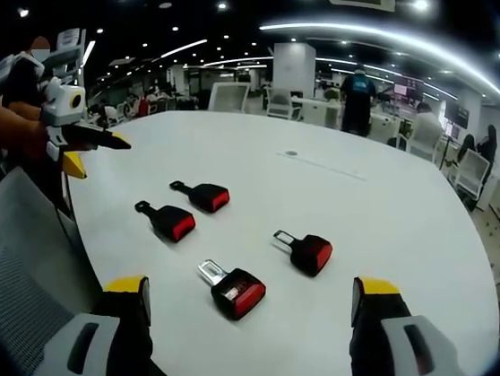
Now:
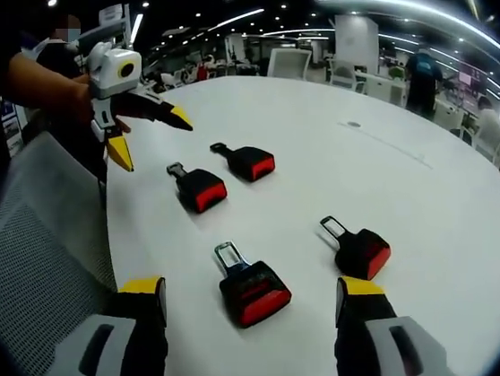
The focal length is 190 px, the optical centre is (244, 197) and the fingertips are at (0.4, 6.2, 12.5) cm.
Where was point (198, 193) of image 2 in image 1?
[174, 225]
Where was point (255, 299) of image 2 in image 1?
[241, 295]
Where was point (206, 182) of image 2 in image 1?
[178, 216]
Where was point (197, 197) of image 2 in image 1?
[174, 229]
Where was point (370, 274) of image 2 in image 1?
[319, 266]
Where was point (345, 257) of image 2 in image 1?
[297, 256]
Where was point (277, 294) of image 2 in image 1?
[256, 288]
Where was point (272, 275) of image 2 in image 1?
[249, 276]
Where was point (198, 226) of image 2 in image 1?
[177, 252]
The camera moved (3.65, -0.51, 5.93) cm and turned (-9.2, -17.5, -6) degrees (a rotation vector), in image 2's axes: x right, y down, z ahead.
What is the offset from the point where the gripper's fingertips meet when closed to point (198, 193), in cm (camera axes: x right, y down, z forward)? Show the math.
Match in image 1: (174, 225)
Lens distortion: too large to triangulate
Depth ≈ 23.2 cm
Right of the camera ≈ -5.8 cm
Down from the camera ≈ -0.5 cm
Offset = (right, down, depth) - fingertips = (-5.8, -0.5, 23.2) - (0.4, 6.2, 12.5) = (-6.2, -6.7, 10.7) cm
Between the fingers? no
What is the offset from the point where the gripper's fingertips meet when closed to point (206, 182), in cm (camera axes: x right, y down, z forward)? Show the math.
Match in image 1: (178, 216)
Lens distortion: too large to triangulate
Depth ≈ 24.6 cm
Right of the camera = (x - centre x) · depth / focal length = (206 - 244) · 24.6 / 190 = -4.9 cm
Down from the camera = (y - centre y) · depth / focal length = (182 - 197) · 24.6 / 190 = -1.9 cm
Offset = (right, down, depth) - fingertips = (-4.9, -1.9, 24.6) - (0.4, 6.2, 12.5) = (-5.3, -8.1, 12.1) cm
Between the fingers? no
